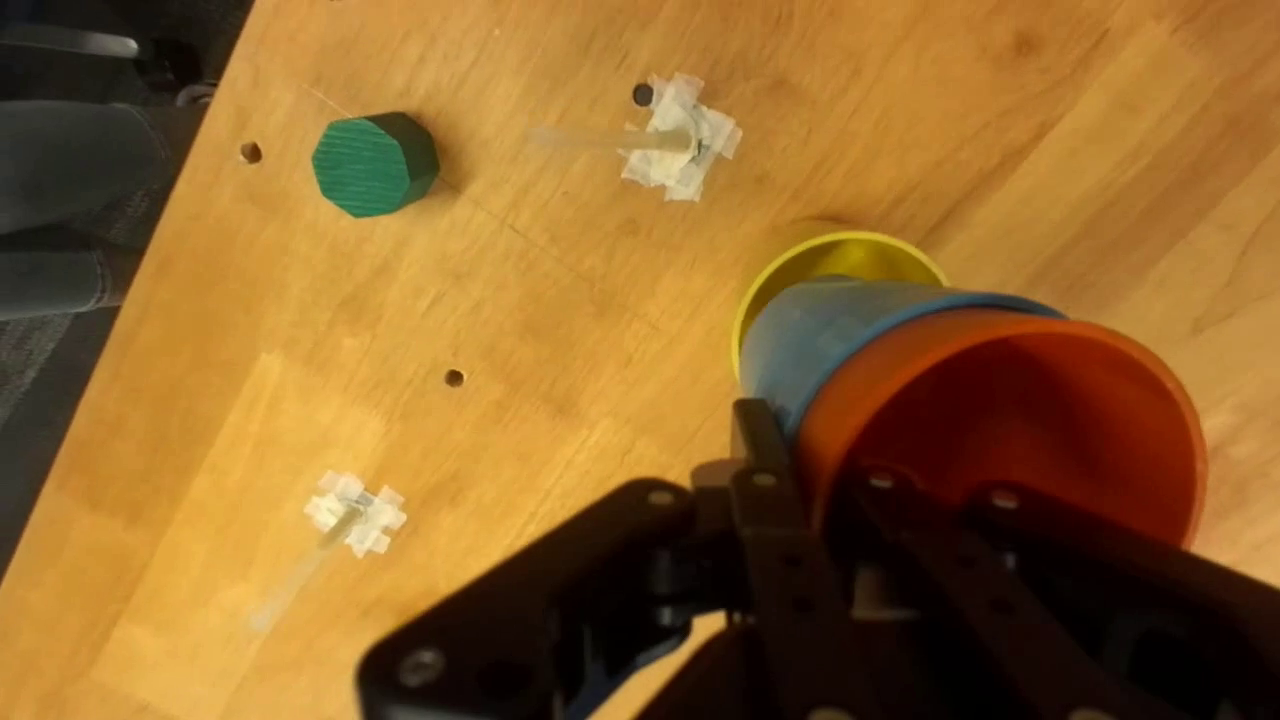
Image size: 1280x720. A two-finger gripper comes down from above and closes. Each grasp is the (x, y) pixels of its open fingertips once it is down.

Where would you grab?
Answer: [[647, 174], [671, 102]]

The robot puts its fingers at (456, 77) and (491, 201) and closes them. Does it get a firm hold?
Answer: No

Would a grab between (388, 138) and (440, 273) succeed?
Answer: No

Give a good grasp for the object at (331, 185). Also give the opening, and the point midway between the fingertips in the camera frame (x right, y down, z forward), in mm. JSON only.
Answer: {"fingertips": [[363, 87], [416, 229]], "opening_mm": 60, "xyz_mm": [-107, -86, 312]}

